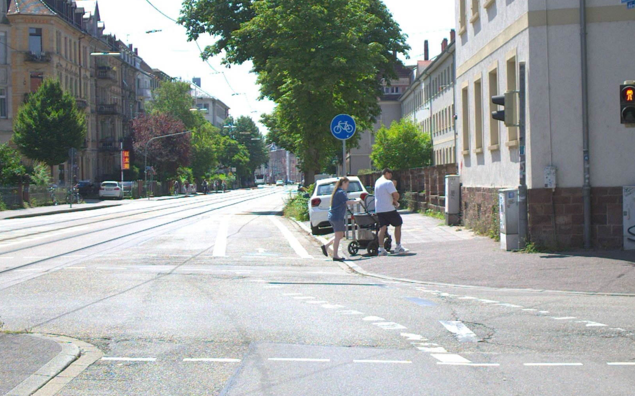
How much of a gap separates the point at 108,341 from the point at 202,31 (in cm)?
4976

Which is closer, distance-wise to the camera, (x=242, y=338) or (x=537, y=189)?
(x=242, y=338)

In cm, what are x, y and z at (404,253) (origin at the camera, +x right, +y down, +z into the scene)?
(168, 108, 2615)

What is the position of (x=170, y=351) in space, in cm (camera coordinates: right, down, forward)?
(-128, 133, 1170)

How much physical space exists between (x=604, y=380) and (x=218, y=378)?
296 centimetres

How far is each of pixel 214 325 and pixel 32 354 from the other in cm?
275

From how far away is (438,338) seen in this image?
1294 cm

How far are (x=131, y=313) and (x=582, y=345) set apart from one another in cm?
523

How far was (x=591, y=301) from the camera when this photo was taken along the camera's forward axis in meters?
16.6

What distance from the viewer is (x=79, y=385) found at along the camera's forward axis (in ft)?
32.9

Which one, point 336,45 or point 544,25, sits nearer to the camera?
point 544,25

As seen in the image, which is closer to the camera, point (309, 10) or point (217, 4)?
point (309, 10)

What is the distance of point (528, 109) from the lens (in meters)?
24.4

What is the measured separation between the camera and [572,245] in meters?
23.0

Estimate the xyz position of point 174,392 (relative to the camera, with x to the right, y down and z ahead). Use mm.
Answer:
(-1032, 1390, 9679)

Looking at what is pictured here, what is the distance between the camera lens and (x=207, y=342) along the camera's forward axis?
12108mm

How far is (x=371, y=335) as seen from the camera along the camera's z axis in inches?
511

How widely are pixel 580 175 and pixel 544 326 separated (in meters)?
9.60

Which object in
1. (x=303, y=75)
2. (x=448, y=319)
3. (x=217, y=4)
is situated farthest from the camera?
(x=217, y=4)

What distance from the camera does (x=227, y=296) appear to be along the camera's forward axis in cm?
1724

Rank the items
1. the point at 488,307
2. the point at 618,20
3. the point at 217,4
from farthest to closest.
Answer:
the point at 217,4 → the point at 618,20 → the point at 488,307

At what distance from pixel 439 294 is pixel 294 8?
3602cm

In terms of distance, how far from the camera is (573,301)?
663 inches
